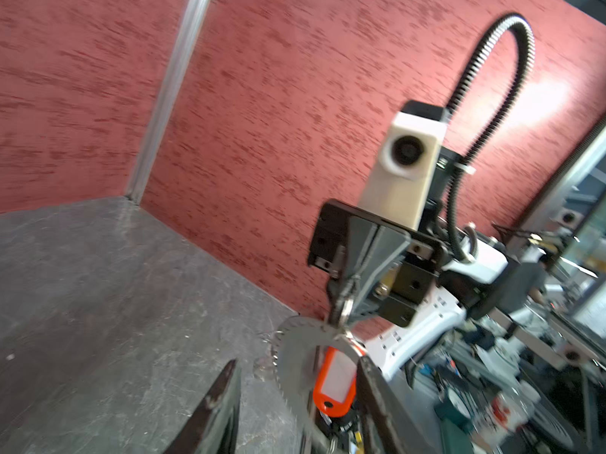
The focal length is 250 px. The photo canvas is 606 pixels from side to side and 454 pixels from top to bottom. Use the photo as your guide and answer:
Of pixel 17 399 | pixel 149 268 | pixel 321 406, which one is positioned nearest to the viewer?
pixel 321 406

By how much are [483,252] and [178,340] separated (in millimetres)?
544

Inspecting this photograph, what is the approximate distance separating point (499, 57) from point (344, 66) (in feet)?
1.19

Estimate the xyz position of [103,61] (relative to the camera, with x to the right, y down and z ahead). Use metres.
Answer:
(-0.434, -0.337, 0.546)

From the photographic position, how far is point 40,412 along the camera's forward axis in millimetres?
305

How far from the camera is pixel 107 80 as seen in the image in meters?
0.57

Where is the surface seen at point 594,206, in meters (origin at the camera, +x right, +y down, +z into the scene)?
(0.549, -0.036, 0.490)

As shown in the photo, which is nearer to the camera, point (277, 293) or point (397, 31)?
point (397, 31)

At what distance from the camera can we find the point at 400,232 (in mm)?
187

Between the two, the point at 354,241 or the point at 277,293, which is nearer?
the point at 354,241

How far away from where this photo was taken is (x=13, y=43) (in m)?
0.40

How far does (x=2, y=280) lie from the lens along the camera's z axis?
399 mm

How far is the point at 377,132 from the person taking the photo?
0.69 m

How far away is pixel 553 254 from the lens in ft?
1.71

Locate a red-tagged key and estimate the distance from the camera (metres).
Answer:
[335, 381], 0.146 metres

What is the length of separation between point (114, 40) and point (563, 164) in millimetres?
1077

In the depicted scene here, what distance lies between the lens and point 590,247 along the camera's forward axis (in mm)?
579

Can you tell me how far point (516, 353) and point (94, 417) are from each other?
1.47 metres
